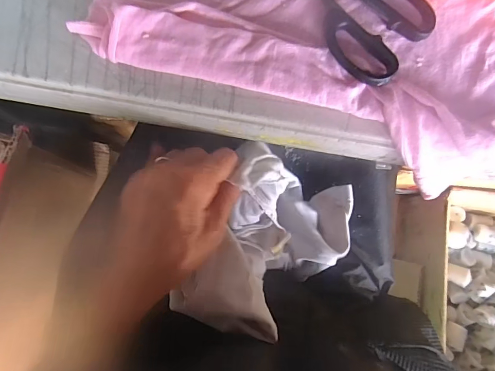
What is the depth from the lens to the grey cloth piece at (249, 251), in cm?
32.2
